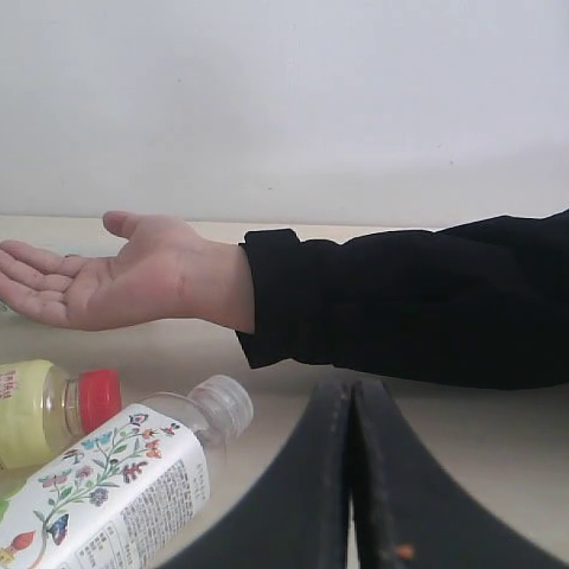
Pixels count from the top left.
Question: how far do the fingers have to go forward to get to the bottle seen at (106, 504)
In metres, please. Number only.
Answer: 0.100

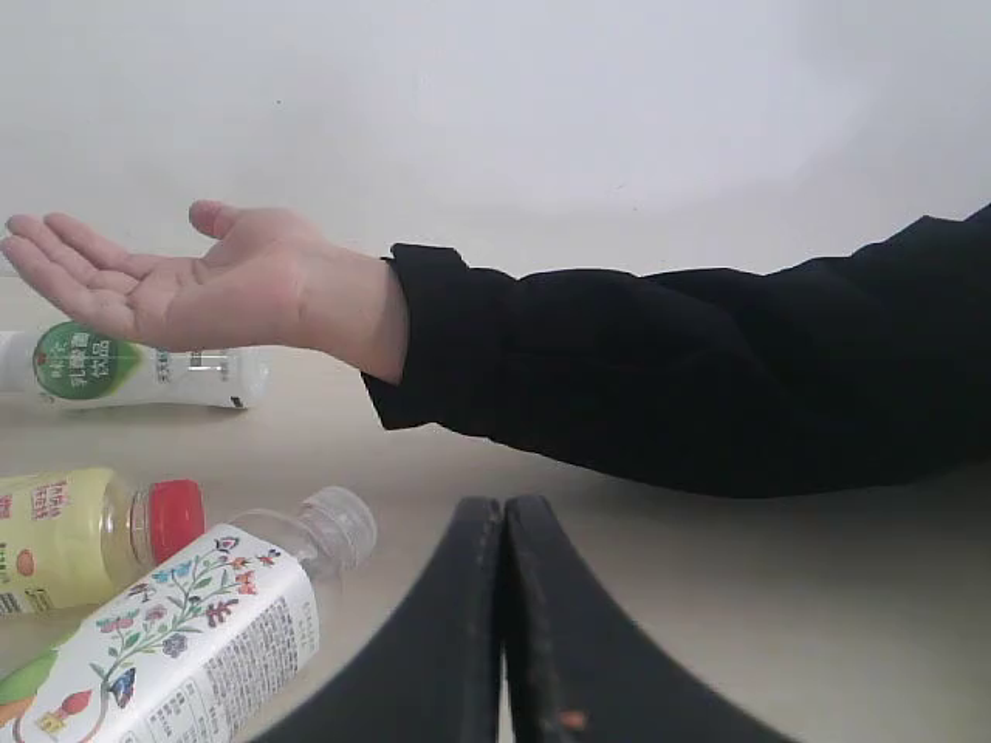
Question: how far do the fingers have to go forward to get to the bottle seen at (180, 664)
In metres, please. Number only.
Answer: 0.097

